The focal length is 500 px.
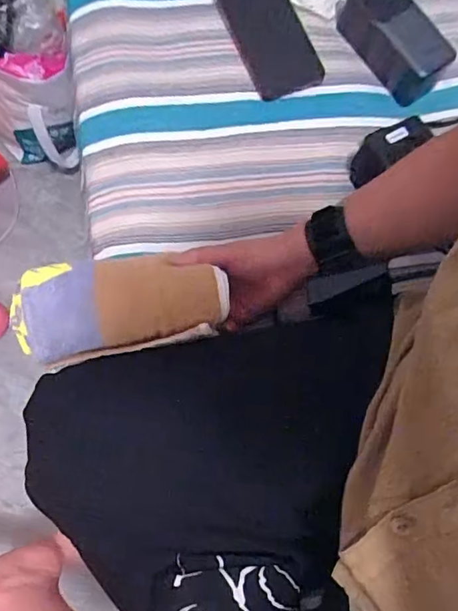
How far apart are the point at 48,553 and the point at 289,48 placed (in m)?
0.688

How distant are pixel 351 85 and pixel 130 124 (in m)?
0.259

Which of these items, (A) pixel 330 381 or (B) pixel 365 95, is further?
(B) pixel 365 95

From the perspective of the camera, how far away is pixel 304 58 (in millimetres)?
627

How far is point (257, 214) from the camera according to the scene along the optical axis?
556 millimetres

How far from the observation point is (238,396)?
0.465 meters

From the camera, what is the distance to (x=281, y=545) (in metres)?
0.427

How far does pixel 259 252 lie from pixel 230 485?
0.219 metres

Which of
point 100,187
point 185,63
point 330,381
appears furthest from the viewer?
point 185,63

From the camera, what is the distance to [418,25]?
624 mm

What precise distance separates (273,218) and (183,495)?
0.998ft

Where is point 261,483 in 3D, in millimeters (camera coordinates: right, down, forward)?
(30, 171, 447)

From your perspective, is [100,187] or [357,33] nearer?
[100,187]

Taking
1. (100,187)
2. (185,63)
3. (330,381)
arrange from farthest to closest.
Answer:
(185,63) > (100,187) > (330,381)

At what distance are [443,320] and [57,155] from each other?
1.014 meters

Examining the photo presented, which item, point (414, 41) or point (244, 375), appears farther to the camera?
point (414, 41)

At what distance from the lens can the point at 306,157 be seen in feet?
1.935

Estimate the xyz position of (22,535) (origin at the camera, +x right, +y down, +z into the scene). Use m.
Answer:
(-0.396, 0.442, 0.859)

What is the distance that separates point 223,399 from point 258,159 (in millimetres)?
268

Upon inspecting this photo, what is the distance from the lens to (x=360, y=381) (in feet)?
1.513

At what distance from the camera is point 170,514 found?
0.431 meters

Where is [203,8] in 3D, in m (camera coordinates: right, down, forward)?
(-0.033, -0.331, 0.647)

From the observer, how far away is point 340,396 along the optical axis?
46.3 centimetres
